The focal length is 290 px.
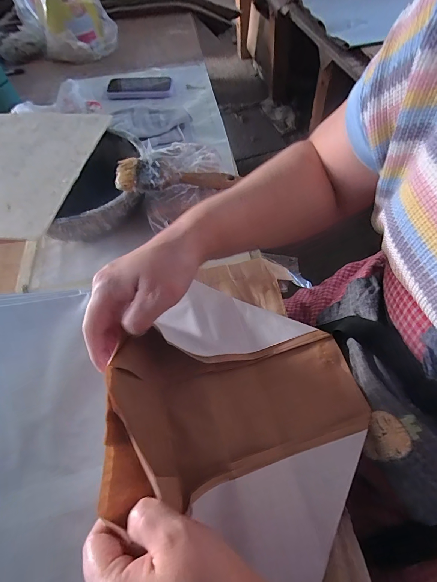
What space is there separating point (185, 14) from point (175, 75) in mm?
454

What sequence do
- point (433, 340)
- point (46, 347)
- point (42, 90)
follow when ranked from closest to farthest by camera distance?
point (433, 340) < point (46, 347) < point (42, 90)

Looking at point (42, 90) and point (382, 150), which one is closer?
point (382, 150)

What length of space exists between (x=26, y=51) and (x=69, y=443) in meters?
1.127

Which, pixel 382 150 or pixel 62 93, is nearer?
pixel 382 150

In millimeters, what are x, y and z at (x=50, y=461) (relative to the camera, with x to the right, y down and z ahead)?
(-145, 150, 250)

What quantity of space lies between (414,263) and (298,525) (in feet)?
0.750

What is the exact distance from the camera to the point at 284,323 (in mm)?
319

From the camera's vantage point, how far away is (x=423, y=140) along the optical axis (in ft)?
0.718

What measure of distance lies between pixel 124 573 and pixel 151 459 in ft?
0.315

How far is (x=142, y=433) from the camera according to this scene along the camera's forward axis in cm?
25.2

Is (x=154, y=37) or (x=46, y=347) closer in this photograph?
(x=46, y=347)

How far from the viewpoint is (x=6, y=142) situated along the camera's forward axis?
0.491 meters

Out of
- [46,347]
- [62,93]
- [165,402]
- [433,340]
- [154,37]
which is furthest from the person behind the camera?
[154,37]

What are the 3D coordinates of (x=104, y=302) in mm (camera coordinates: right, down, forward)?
(-86, 11, 226)

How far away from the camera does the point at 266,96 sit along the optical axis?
6.189 ft

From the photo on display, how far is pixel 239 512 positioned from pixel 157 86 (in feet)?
2.784

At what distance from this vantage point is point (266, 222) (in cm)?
29.5

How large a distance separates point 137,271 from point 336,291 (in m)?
0.303

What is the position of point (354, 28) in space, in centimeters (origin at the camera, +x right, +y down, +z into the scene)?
(50.6, -95.9, 112.1)

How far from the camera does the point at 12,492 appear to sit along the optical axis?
0.778 feet

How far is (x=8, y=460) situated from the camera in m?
0.249

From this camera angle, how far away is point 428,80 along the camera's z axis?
7.74 inches
